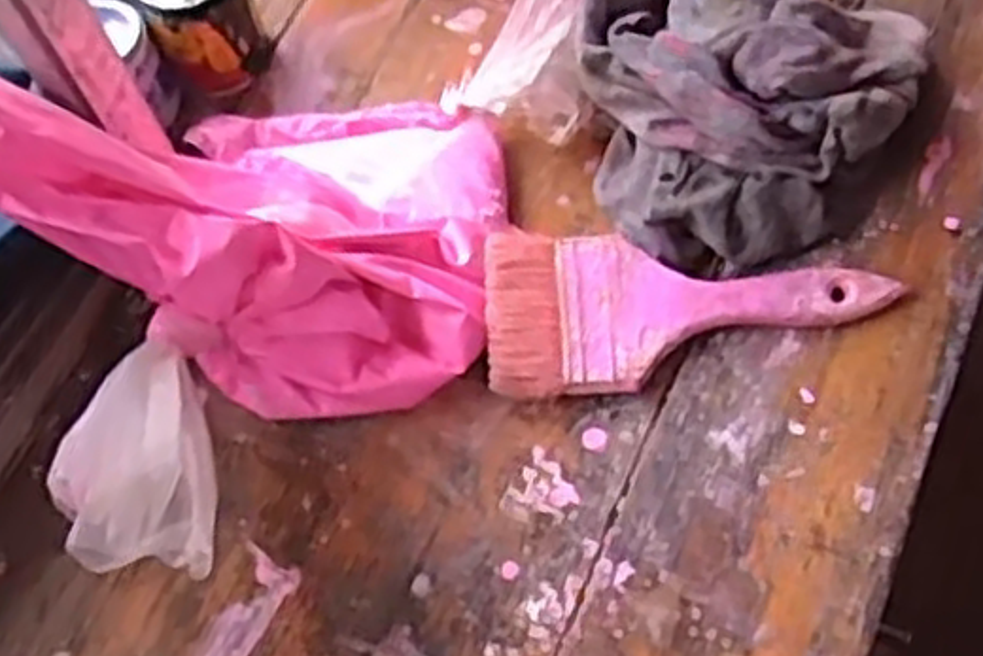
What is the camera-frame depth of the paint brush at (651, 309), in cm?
56.3
